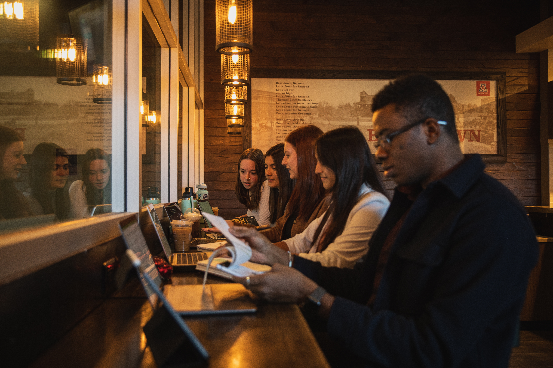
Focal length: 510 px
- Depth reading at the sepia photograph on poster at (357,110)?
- 3.929 m
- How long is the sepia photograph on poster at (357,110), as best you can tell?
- 1.884 m
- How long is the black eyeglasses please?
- 0.171 m
